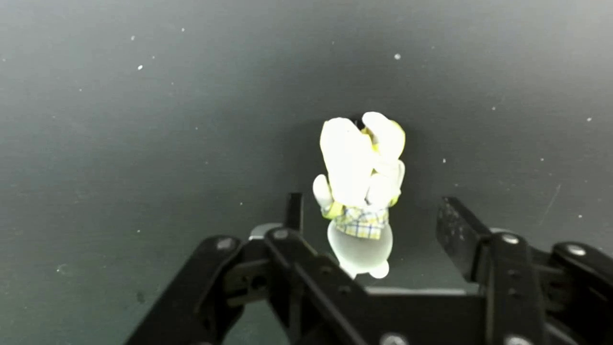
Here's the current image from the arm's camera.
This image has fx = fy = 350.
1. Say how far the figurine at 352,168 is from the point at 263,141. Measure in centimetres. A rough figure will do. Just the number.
5
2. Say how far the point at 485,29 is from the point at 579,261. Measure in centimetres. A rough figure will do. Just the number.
11
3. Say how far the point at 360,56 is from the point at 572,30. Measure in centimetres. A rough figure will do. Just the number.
9
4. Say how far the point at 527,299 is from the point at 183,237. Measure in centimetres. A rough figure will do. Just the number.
18
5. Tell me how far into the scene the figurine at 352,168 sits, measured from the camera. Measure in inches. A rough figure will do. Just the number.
6
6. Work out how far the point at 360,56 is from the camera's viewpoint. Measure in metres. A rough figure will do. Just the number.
0.17
